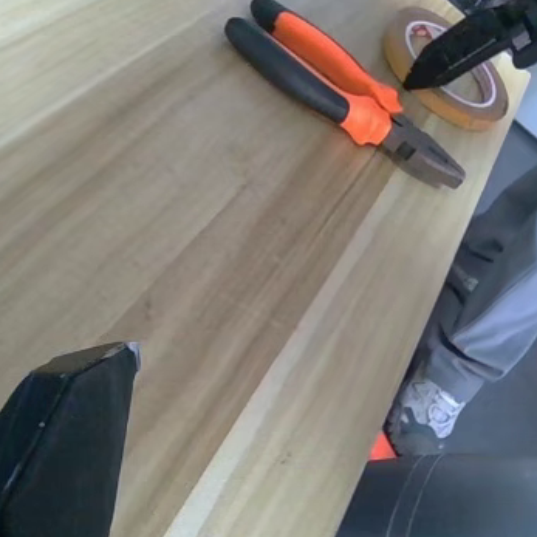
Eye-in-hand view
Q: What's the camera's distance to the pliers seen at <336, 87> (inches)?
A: Roughly 14.0 inches
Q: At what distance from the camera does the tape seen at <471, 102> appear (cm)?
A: Roughly 40.7 centimetres
